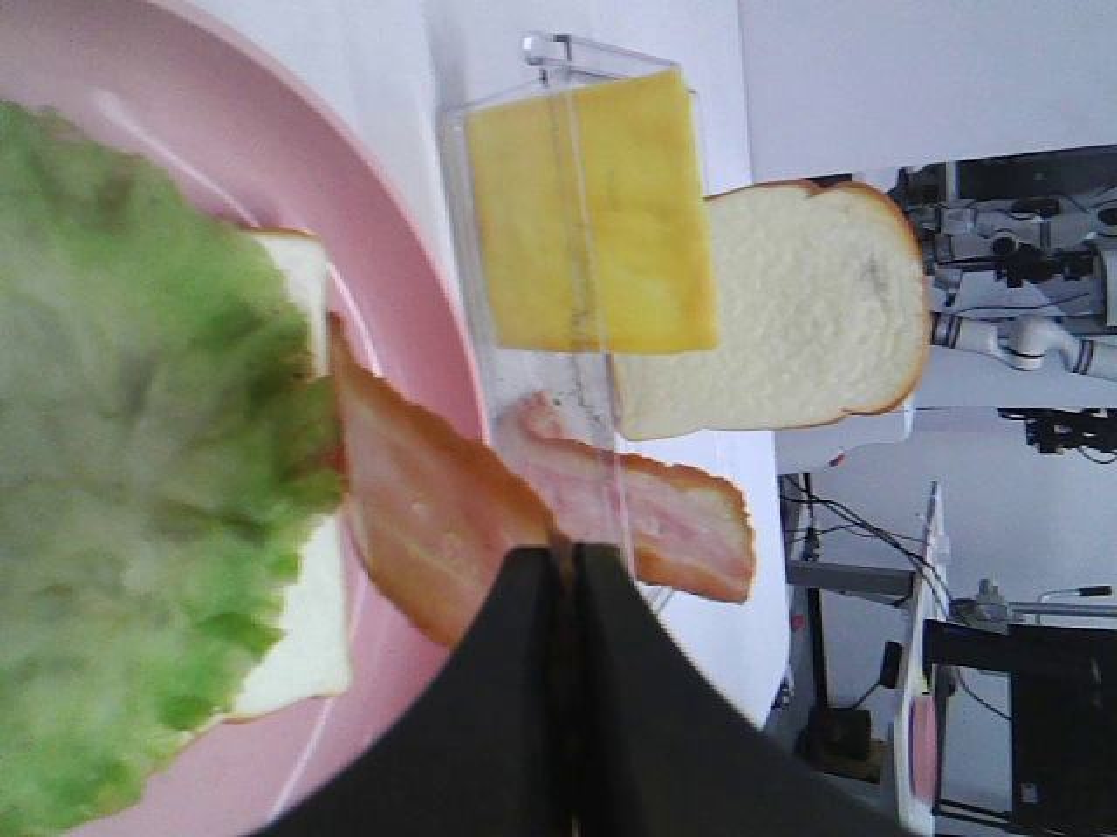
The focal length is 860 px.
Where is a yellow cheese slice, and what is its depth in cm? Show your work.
Location: (587, 182)
Edges: (573, 89), (609, 351)
Apparent span = √((609 - 573)² + (351 - 89)²) = 264 px
Real span ≈ 8.0 cm
Distance = focal length × real span / apparent span = 860 × 8.0 / 264 = 26.1 cm
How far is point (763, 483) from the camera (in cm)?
65.9
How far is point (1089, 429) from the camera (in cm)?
234.7
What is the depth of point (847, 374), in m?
0.354
